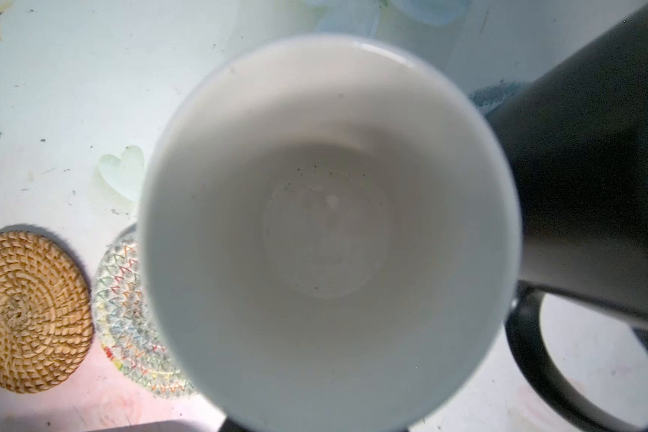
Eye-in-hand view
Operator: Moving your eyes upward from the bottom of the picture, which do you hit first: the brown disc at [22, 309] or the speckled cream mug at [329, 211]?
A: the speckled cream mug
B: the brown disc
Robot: B
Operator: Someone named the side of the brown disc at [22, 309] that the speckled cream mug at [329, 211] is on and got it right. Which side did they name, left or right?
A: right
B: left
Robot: A
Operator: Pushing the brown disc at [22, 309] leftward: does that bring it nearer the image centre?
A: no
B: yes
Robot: A
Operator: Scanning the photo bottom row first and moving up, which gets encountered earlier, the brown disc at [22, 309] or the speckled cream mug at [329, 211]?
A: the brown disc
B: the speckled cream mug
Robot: A
